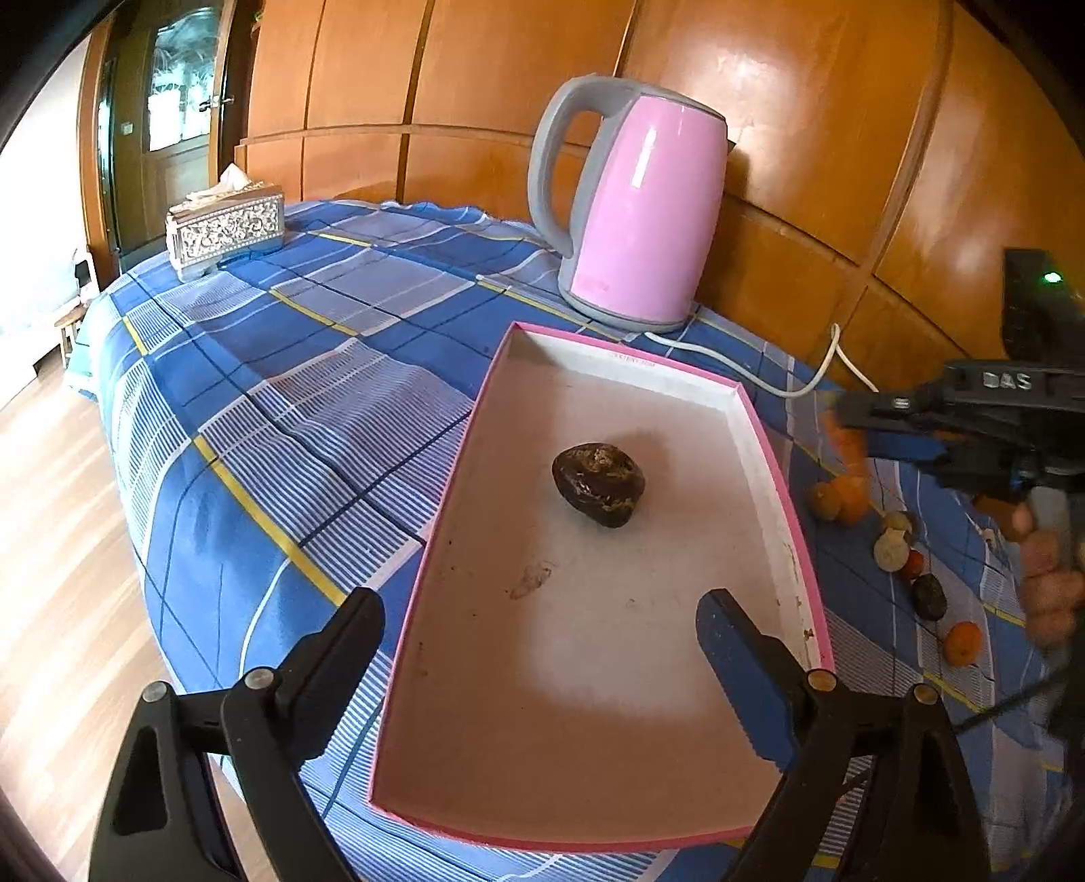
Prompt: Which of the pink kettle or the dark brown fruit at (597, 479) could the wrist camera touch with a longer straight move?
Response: The pink kettle

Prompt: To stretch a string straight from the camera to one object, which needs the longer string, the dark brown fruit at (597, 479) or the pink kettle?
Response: The pink kettle

